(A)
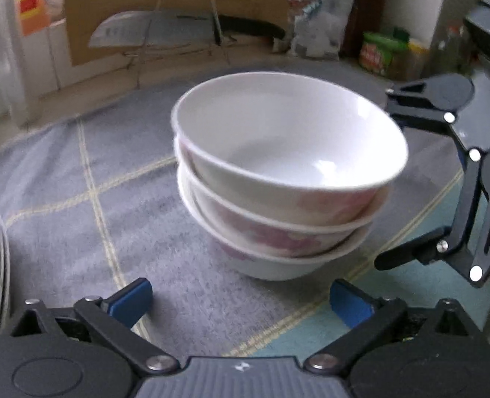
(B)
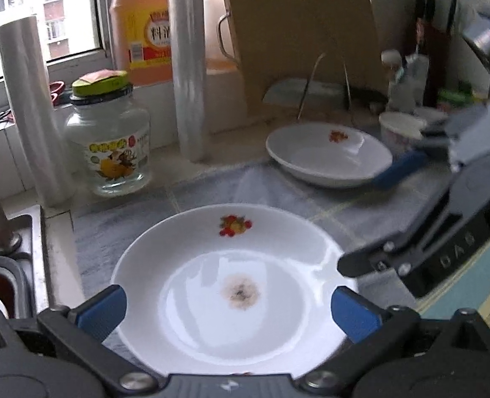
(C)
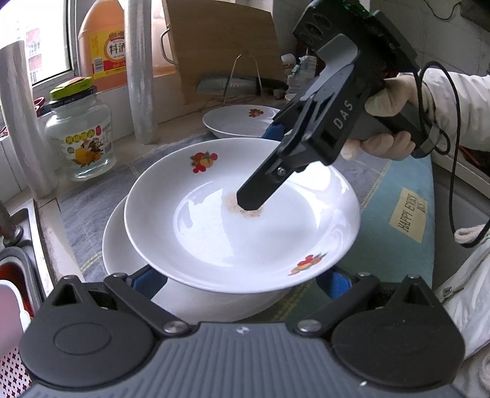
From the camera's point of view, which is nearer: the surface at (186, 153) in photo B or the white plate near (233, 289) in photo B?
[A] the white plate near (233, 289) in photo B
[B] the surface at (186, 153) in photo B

A

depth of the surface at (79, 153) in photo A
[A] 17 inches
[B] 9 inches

B

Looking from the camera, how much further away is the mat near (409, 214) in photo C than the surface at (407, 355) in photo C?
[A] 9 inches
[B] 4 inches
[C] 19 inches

A

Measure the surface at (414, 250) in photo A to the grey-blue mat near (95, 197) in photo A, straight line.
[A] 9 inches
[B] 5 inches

A

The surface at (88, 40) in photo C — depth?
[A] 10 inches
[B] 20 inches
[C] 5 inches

A

